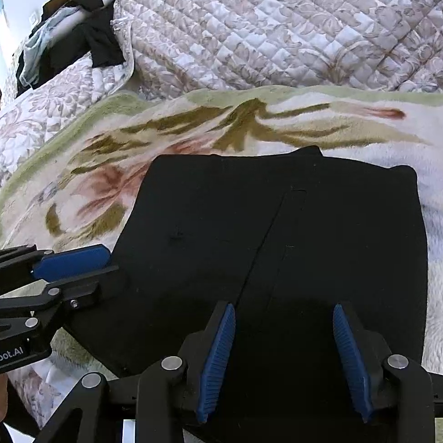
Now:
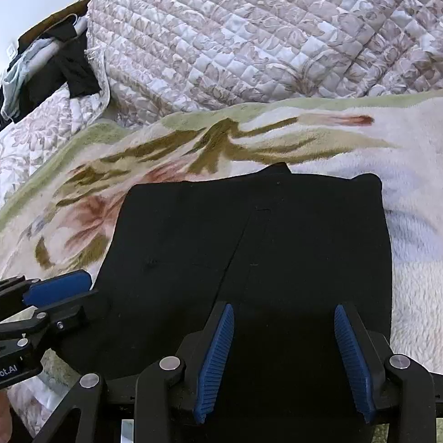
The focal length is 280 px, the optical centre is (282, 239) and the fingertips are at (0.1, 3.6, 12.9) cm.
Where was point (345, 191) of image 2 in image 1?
[382, 180]
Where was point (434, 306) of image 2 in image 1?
out of view
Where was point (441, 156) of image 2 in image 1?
out of view
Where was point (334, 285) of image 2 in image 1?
[367, 276]
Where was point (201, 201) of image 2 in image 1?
[232, 176]
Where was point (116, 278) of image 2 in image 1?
[135, 252]
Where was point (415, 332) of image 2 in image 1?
out of view
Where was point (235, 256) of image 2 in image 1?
[272, 236]
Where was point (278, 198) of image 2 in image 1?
[314, 180]
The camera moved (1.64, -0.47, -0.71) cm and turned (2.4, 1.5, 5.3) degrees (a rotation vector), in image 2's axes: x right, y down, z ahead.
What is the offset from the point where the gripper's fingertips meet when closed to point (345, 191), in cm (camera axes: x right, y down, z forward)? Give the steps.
In image 1: (382, 180)
Lens distortion: too large to triangulate
Depth by eye ~ 18.4 cm
Right of the camera ~ 4.3 cm
Down from the camera ~ -3.2 cm
Offset = (right, down, depth) - fingertips = (4.3, -3.2, 18.4) - (0.1, 3.6, 12.9) = (4.2, -6.8, 5.5) cm
Between the fingers? no
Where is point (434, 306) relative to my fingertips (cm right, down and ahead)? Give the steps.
In image 1: out of view, so can't triangulate
Depth by eye ~ 13.7 cm
Right of the camera ~ 8.5 cm
Down from the camera ~ 3.8 cm
Offset = (right, down, depth) - fingertips = (8.5, 3.8, 13.7) - (0.1, 3.6, 12.9) = (8.4, 0.2, 0.8) cm
Between the fingers? no
